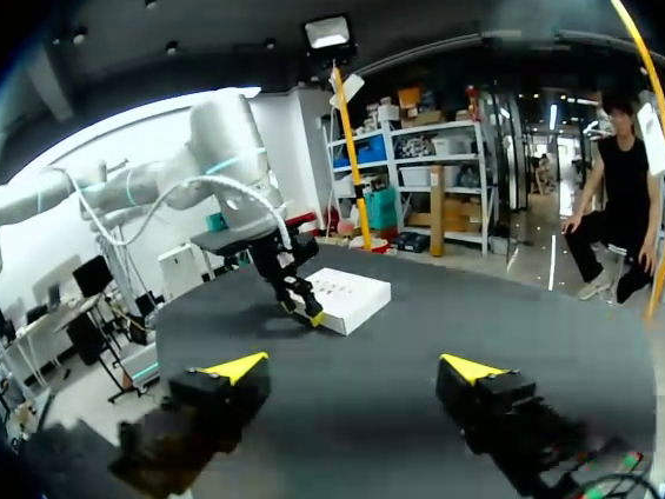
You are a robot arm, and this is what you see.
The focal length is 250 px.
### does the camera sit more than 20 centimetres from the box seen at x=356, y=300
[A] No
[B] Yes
[B] Yes

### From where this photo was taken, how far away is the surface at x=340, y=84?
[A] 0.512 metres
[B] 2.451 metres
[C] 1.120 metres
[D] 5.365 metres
[C] 1.120 metres

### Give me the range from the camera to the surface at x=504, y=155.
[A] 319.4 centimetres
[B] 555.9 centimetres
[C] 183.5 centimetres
[C] 183.5 centimetres

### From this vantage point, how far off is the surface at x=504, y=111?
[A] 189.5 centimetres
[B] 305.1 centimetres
[A] 189.5 centimetres

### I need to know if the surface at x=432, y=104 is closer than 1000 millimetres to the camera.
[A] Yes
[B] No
[B] No

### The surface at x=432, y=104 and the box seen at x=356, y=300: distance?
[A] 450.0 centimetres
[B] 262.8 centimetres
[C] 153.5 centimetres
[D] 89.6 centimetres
[B] 262.8 centimetres

